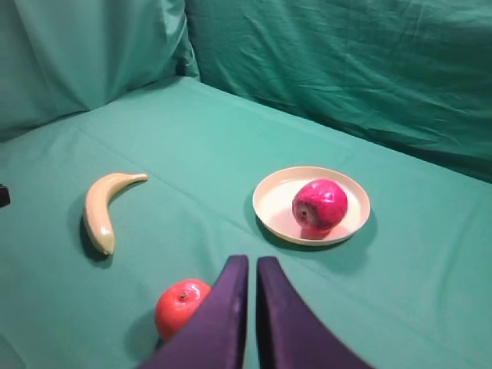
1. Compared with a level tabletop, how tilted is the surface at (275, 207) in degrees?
3
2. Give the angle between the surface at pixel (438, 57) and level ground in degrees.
89
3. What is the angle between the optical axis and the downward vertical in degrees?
53
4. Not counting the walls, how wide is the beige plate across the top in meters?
0.179
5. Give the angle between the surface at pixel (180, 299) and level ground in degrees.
5
